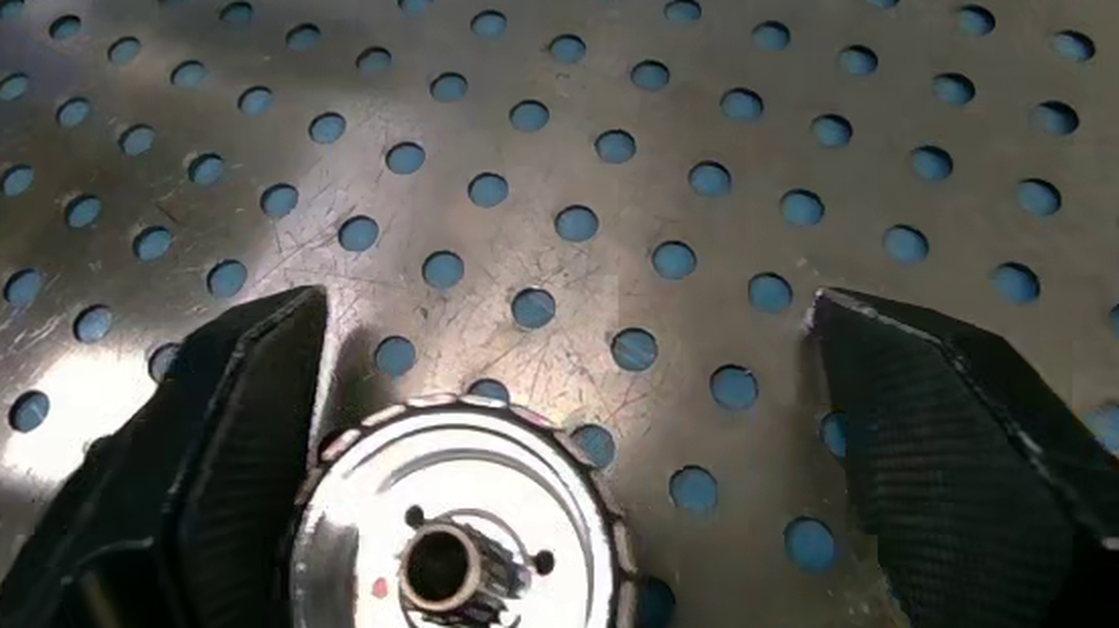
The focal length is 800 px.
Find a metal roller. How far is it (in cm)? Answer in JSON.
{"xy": [459, 570], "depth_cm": 8.1}
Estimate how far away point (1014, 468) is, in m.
0.064
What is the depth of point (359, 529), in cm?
8.2
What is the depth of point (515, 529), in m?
0.082
